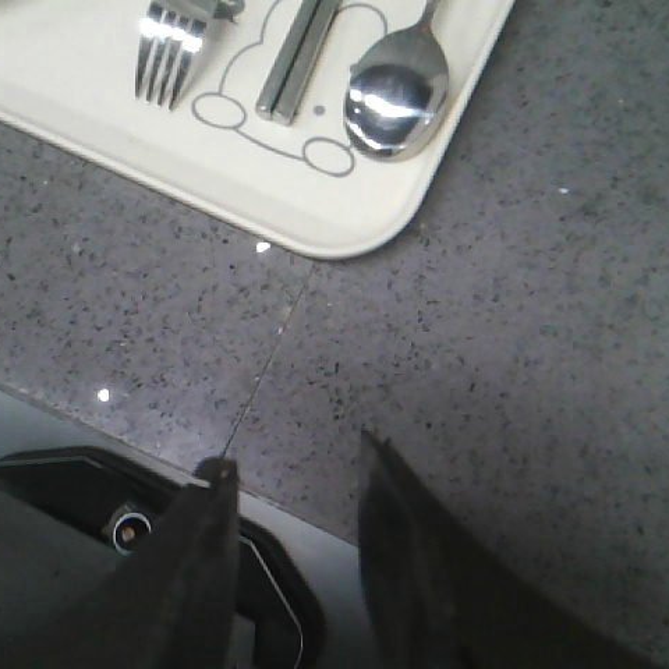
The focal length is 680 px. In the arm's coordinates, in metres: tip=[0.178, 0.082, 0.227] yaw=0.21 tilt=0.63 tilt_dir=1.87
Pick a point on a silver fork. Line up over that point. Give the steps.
Silver fork: at (174, 24)
Where the gripper would land: (329, 506)
Gap right in the image ≈ -0.055 m
Gap up in the image ≈ 0.184 m
Image right, in the arm's axes = (cos(yaw), sin(yaw)) = (cos(0.21), sin(0.21)) = (0.978, 0.208)
Image up, in the arm's axes = (-sin(yaw), cos(yaw)) = (-0.208, 0.978)
Move = gap right × image right + gap up × image up = -0.055 × (0.978, 0.208) + 0.184 × (-0.208, 0.978) = (-0.092, 0.169) m
New position = tip + move = (0.178, 0.082) + (-0.092, 0.169) = (0.086, 0.251) m
Length of the move = √((-0.092)² + 0.169²) = 0.192 m
Lined up to begin with (within 0.02 m)? 0.192 ≥ 0.02, so no
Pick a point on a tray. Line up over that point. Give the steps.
Tray: at (45, 66)
Where the gripper would land: (329, 506)
Gap right in the image ≈ -0.108 m
Gap up in the image ≈ 0.171 m
Image right, in the arm's axes = (cos(yaw), sin(yaw)) = (cos(0.21), sin(0.21)) = (0.978, 0.208)
Image up, in the arm's axes = (-sin(yaw), cos(yaw)) = (-0.208, 0.978)
Move = gap right × image right + gap up × image up = -0.108 × (0.978, 0.208) + 0.171 × (-0.208, 0.978) = (-0.141, 0.145) m
New position = tip + move = (0.178, 0.082) + (-0.141, 0.145) = (0.037, 0.227) m
Length of the move = √((-0.141)² + 0.145²) = 0.202 m
Lined up to begin with (within 0.02 m)? 0.202 ≥ 0.02, so no
